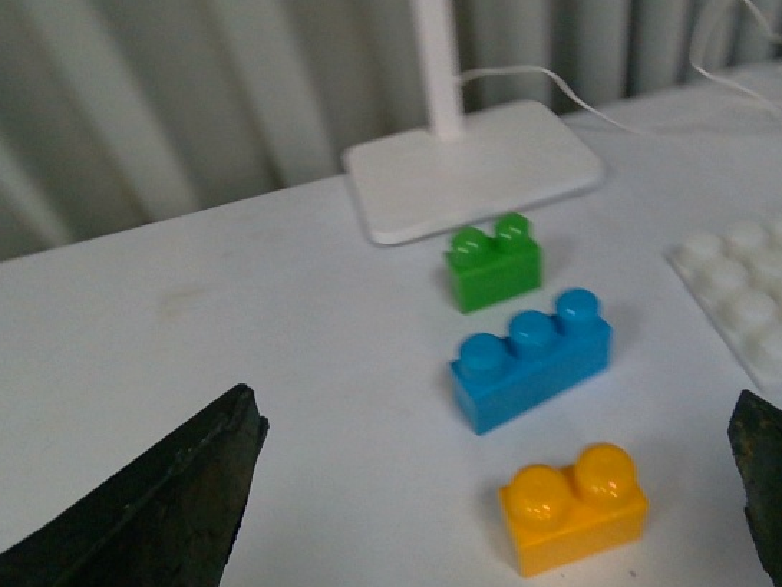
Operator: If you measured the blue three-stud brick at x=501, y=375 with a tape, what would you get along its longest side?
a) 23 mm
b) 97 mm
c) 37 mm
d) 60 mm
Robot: b
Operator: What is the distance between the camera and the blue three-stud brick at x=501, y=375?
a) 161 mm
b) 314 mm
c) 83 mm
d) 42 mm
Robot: b
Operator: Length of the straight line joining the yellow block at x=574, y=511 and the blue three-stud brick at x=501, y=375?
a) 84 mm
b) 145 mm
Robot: a
